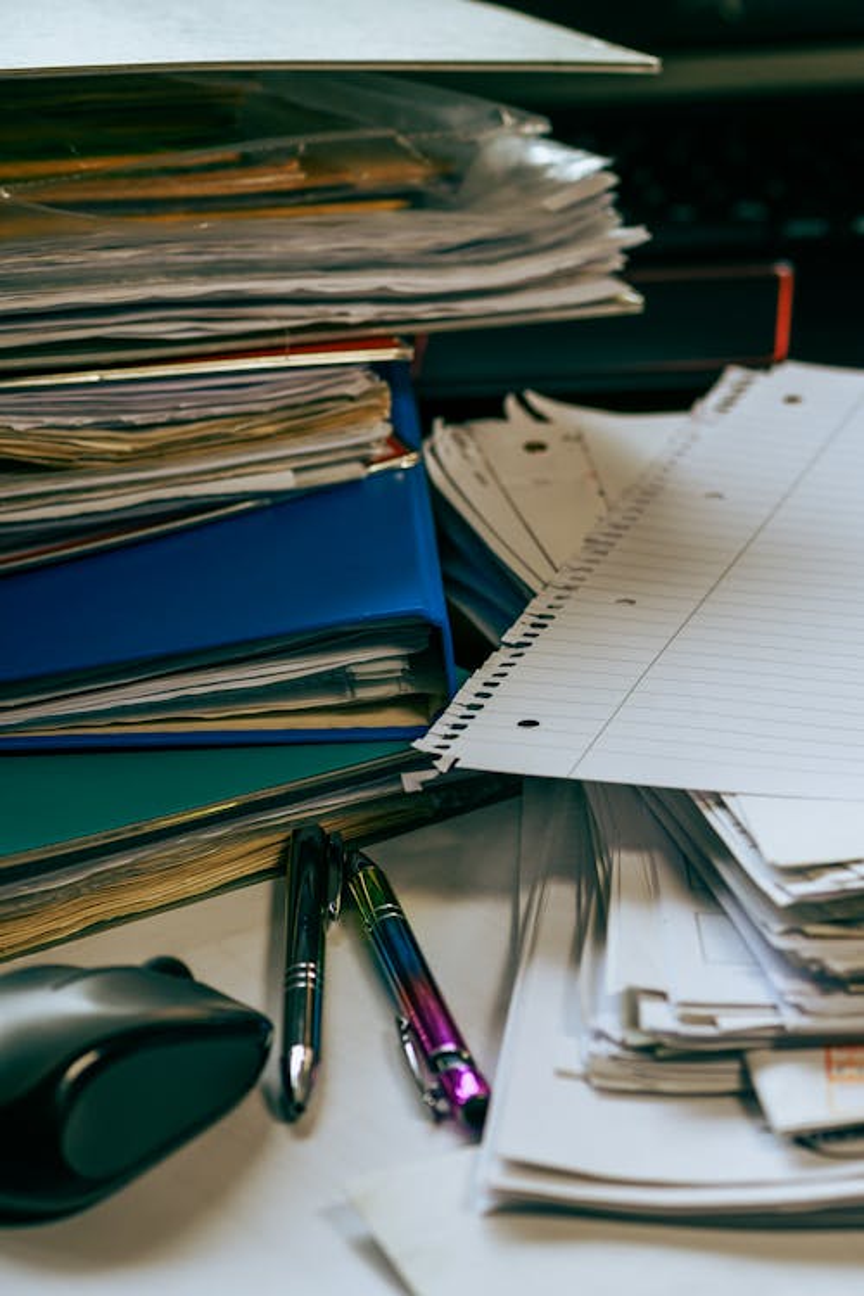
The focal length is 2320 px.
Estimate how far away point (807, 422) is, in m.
0.932
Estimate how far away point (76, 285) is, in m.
0.756
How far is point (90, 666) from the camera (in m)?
0.719
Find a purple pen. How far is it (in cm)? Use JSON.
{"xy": [419, 999], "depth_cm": 64.3}
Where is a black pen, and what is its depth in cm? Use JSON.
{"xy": [304, 956], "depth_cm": 65.8}
